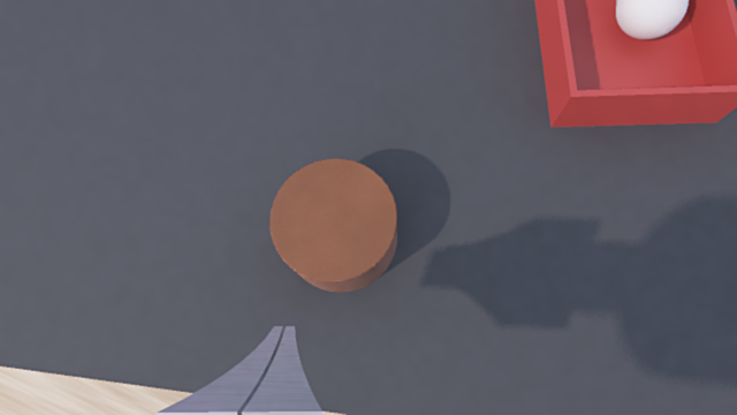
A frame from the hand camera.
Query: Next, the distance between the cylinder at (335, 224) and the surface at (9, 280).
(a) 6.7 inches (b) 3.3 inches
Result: (a) 6.7 inches
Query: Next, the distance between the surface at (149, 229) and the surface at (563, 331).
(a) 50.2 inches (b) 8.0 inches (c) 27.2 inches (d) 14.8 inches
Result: (b) 8.0 inches
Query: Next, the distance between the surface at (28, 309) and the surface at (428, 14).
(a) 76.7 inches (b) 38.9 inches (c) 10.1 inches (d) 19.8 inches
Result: (c) 10.1 inches
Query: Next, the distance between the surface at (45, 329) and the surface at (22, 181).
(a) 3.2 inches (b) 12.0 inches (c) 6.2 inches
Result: (a) 3.2 inches
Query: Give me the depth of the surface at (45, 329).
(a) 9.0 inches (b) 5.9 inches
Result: (a) 9.0 inches
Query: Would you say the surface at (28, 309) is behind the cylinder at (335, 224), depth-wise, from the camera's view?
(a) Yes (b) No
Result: (a) Yes
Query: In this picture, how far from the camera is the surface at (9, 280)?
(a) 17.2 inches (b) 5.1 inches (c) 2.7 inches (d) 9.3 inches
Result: (d) 9.3 inches
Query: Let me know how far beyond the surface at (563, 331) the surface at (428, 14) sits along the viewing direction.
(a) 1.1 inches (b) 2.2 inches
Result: (b) 2.2 inches
